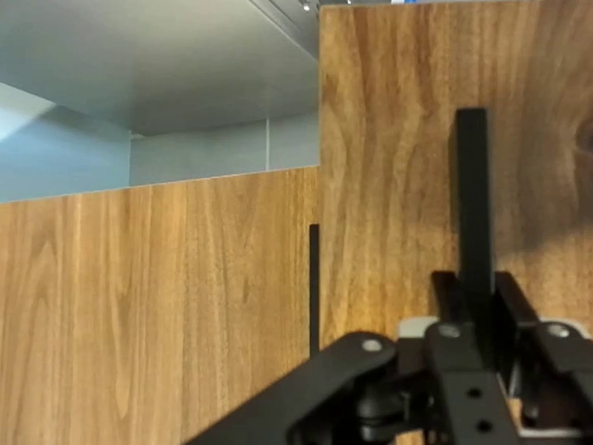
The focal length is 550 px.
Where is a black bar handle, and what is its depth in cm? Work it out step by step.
Location: (472, 184)
Opposite edges: (468, 107), (477, 308)
Apparent size = sqrt((477 - 468)^2 + (308 - 107)^2) = 201 px
Real size ≈ 5.7 cm
Distance from the camera = focal length * real size / apparent size = 550 * 5.7 / 201 = 15.6 cm
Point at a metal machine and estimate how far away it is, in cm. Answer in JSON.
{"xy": [134, 57], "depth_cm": 61.1}
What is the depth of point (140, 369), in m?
0.469
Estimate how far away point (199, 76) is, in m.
0.661
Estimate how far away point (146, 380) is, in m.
0.466
